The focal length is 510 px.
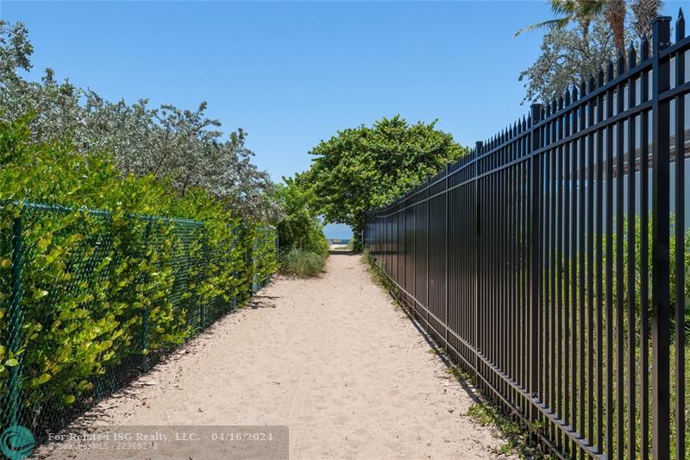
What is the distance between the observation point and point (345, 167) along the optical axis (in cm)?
3186

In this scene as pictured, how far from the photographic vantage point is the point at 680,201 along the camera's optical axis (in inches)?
85.1

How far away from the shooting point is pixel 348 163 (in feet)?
106

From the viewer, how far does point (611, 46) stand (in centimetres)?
2825

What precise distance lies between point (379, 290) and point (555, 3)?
15410mm

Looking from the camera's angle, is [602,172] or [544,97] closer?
[602,172]

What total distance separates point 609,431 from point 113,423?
3965mm

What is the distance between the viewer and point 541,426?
149 inches

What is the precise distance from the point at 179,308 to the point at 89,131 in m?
5.41

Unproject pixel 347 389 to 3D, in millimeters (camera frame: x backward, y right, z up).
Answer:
(-5551, 23, -1735)

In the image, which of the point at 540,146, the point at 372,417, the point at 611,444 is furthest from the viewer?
the point at 372,417

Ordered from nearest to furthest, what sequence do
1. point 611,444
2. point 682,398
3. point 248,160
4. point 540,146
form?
1. point 682,398
2. point 611,444
3. point 540,146
4. point 248,160

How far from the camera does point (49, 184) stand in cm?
450

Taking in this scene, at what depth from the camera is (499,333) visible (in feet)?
15.5

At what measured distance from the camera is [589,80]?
312 centimetres

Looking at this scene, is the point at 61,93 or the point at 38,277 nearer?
the point at 38,277

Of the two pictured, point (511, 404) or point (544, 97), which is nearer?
point (511, 404)

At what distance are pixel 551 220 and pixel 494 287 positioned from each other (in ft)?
4.38

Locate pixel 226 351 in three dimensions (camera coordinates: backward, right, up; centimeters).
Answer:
(-738, -171, -176)

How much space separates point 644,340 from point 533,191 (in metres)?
1.64

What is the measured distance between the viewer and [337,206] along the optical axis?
1284 inches

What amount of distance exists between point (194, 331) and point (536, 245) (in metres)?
5.89

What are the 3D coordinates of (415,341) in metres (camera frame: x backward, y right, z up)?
(-7.95, 1.10, -1.73)
